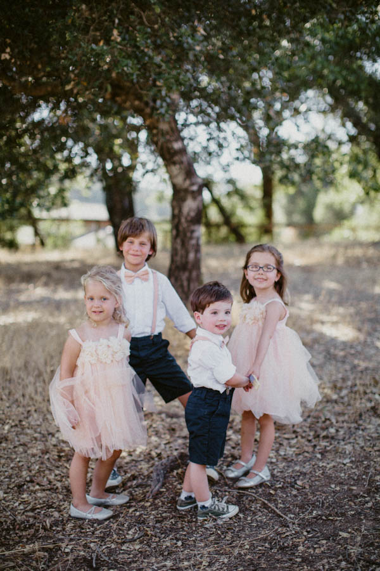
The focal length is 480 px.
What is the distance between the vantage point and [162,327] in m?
3.40

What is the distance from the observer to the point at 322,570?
237 cm

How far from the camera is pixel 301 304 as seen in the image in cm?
794

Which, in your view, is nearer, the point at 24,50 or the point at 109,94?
the point at 24,50

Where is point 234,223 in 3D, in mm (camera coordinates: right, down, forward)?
(1682, -2350, 17984)

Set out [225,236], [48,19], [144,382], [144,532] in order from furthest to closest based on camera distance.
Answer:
1. [225,236]
2. [48,19]
3. [144,382]
4. [144,532]

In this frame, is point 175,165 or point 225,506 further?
point 175,165

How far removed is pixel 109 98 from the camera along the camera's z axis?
5.34 meters

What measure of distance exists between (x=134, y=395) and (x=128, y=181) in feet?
15.6

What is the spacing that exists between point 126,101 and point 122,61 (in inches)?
55.8

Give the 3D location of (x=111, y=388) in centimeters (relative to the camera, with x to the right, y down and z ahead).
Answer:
(-48, 63, 291)

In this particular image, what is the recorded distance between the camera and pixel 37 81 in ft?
16.2

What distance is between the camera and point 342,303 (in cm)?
803

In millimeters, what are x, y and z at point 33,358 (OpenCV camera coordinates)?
(-1672, 777, 5113)

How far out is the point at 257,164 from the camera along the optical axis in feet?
21.0

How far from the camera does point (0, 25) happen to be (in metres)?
4.29

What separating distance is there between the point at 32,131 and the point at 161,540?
499cm

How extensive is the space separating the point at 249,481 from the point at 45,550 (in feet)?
4.48

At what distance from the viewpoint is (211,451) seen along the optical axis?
2883 millimetres

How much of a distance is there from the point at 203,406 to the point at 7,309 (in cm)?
571

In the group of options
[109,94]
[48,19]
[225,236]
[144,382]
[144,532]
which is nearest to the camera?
[144,532]

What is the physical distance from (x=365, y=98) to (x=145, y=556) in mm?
9228

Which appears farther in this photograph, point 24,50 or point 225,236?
point 225,236
